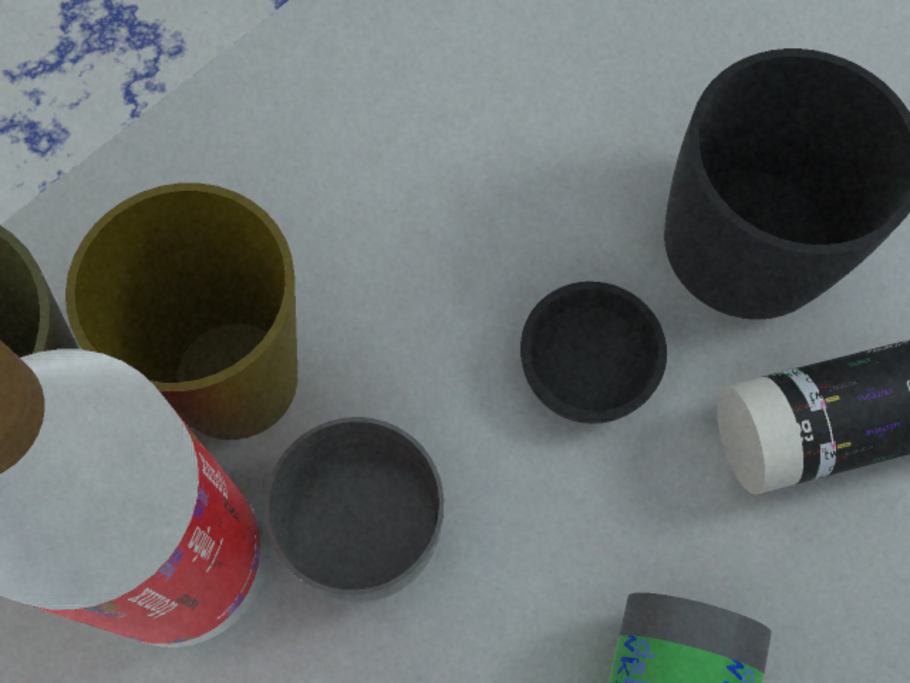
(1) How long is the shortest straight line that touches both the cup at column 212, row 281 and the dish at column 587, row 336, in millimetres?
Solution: 87mm
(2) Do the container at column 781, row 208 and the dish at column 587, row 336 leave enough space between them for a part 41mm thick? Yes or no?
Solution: No
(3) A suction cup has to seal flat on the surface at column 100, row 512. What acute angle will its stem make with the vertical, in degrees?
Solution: 64 degrees
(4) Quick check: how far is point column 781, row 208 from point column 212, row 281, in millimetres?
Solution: 243mm
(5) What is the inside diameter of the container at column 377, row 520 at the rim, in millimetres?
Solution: 61mm
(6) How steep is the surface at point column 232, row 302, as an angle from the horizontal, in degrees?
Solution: 83 degrees
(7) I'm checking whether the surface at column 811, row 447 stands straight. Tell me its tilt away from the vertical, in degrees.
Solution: 54 degrees
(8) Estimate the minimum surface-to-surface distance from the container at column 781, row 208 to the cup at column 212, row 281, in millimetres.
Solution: 147mm
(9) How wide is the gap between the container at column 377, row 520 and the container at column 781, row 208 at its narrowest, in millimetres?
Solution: 131mm
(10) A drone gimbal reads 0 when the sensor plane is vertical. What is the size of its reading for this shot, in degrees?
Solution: 70 degrees
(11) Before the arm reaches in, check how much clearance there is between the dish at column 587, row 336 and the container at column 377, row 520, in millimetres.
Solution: 52mm
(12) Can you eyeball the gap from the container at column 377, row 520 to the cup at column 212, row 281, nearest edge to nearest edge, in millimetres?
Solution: 17mm
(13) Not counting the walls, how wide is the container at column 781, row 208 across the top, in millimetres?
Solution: 78mm
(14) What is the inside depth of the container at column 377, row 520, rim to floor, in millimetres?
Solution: 35mm
